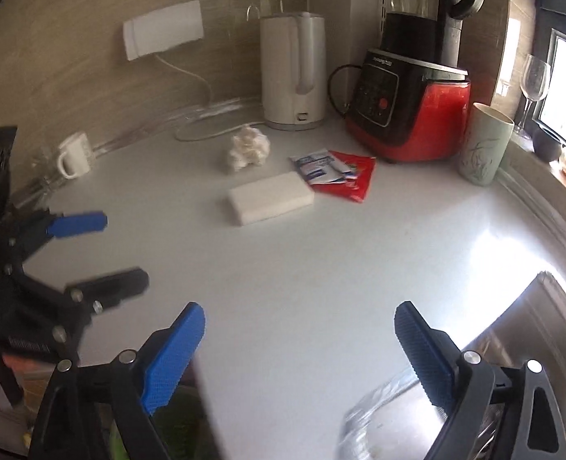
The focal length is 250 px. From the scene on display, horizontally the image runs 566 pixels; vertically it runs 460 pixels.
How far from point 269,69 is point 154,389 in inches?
20.94

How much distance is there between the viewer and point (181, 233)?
32.1 centimetres

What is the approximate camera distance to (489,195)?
34.0 cm

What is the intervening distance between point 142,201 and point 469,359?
44.7 centimetres

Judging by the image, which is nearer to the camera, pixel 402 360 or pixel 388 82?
pixel 402 360

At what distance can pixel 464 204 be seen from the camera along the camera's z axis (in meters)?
0.326

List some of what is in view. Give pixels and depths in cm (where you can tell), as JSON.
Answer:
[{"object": "crumpled white tissue", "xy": [248, 146], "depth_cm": 37.8}, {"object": "steel sink", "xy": [524, 356]}, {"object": "green bin", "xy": [176, 425], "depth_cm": 16.0}, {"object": "white mug", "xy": [71, 157]}, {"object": "white rectangular block", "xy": [270, 197], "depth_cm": 32.6}]

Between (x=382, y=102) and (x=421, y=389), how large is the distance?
41.2cm

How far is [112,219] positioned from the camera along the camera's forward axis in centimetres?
35.4

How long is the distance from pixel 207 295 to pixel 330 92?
1.678 feet

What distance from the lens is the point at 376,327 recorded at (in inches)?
8.54

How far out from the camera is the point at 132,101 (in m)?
0.512

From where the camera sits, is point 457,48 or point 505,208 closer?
point 457,48

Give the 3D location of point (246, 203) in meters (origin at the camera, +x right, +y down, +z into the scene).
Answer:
(-0.047, -0.033, 0.319)

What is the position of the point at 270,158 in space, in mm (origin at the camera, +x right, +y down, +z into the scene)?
(-23, -127, 435)

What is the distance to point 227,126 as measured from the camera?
0.553 metres

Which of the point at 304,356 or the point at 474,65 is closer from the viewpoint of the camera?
the point at 304,356

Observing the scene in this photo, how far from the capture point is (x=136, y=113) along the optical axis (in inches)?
21.24
